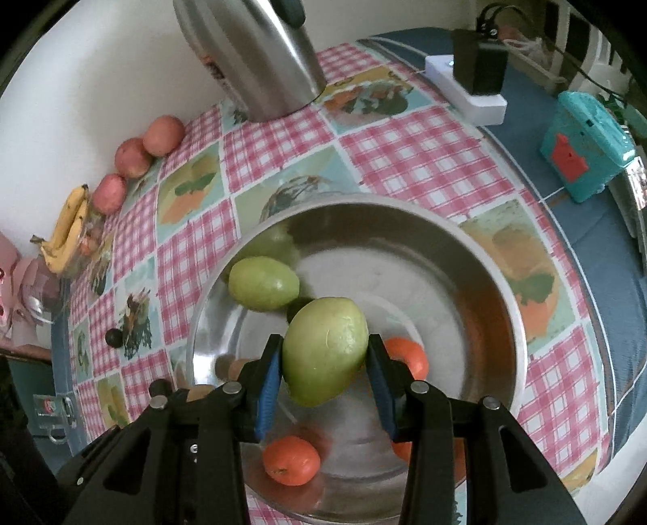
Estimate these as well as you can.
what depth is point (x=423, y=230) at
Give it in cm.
approximately 15.0 centimetres
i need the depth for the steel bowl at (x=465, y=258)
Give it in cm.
approximately 13.5 centimetres
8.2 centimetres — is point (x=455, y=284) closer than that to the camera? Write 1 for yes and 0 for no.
0
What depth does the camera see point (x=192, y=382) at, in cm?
approximately 16.3 centimetres
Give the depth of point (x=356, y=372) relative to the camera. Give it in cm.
approximately 10.7 centimetres
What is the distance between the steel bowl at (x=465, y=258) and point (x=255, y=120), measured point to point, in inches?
approximately 11.4 inches
